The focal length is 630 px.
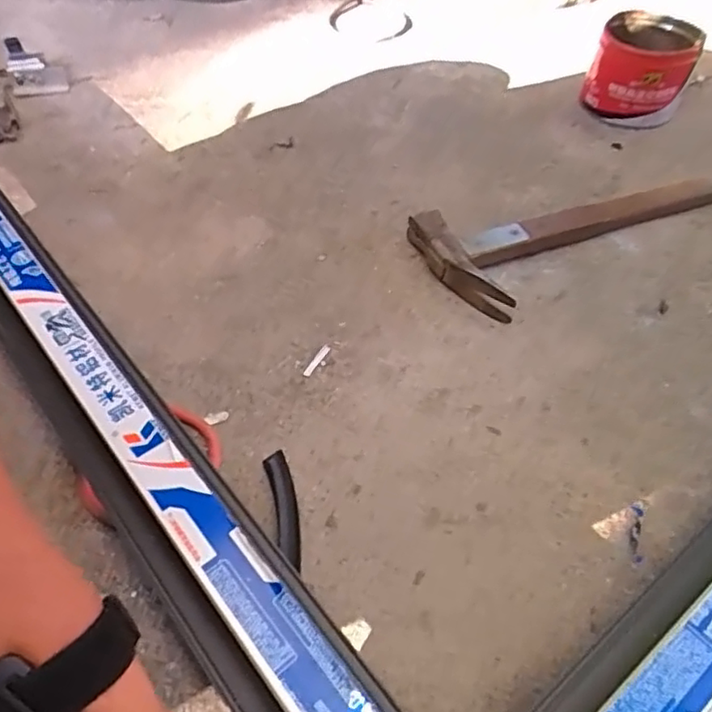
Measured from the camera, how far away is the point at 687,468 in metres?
0.46

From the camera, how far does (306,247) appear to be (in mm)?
649

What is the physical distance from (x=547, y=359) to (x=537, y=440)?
3.27 inches

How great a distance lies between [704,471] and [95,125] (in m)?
0.78

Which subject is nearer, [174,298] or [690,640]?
[690,640]

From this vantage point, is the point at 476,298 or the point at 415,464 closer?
the point at 415,464

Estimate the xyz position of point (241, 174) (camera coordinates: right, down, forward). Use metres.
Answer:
(-0.137, -0.217, 0.759)

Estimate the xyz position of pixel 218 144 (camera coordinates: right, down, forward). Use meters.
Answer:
(-0.172, -0.263, 0.793)

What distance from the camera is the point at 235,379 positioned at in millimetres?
523

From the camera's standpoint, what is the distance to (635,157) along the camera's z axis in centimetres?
70.4

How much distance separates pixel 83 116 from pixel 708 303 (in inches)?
30.14

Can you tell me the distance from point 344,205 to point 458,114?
250 mm

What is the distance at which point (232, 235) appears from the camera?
656mm

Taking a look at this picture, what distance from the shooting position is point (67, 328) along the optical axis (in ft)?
1.35

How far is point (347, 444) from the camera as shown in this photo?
0.48m

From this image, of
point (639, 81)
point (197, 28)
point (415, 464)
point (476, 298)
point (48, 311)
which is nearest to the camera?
point (48, 311)

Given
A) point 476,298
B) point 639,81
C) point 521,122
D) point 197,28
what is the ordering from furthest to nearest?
1. point 197,28
2. point 521,122
3. point 639,81
4. point 476,298

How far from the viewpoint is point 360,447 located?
478 mm

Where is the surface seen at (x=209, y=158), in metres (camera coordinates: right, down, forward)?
(-0.177, -0.238, 0.769)

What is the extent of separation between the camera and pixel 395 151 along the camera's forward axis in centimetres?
77.0

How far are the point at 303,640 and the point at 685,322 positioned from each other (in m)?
0.43

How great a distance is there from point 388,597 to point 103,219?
0.51 meters

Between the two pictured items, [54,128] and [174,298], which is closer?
[174,298]
